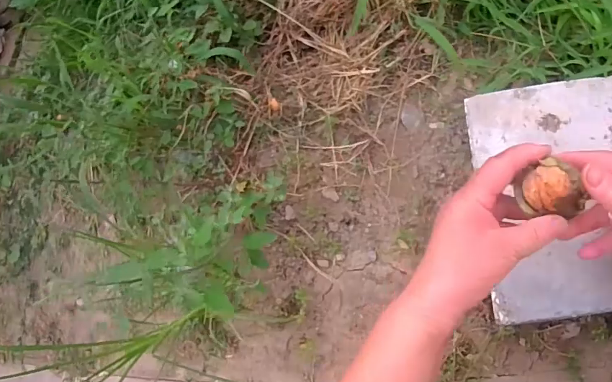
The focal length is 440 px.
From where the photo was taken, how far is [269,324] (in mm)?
718

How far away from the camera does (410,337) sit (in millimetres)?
263

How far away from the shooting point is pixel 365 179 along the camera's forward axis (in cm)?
72.0

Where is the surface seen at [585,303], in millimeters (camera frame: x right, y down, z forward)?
(273, 109, 363)

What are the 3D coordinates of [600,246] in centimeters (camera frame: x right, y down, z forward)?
(22.3, 3.9, 28.2)

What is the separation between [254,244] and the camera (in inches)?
23.46

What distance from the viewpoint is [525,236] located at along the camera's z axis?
10.12 inches

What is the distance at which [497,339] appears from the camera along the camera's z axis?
57.1cm

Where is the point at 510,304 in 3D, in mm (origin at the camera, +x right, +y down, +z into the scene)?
(203, 113, 398)

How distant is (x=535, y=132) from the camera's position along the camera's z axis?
0.424 m

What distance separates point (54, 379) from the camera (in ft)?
3.151

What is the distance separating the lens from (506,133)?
1.440 feet
